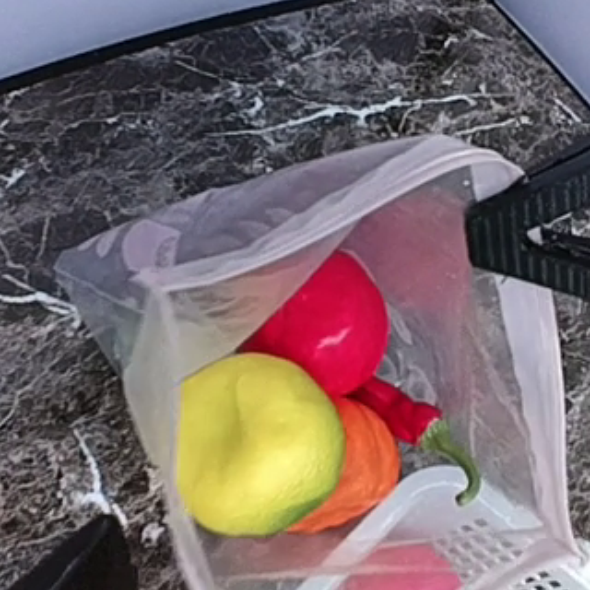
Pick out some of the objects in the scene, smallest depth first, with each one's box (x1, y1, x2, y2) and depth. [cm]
1. red apple: [242, 251, 389, 396], 27.2 cm
2. red chili pepper: [350, 376, 481, 505], 30.4 cm

